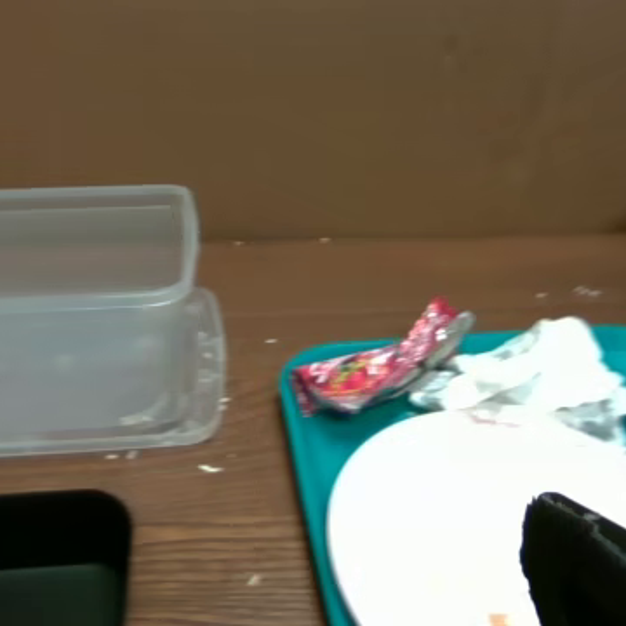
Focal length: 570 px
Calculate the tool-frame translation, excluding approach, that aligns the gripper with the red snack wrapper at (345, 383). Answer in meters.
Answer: You'd move 0.058m right and 0.129m down.
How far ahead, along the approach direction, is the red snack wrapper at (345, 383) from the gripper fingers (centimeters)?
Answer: Roughly 23.9cm ahead of the tips.
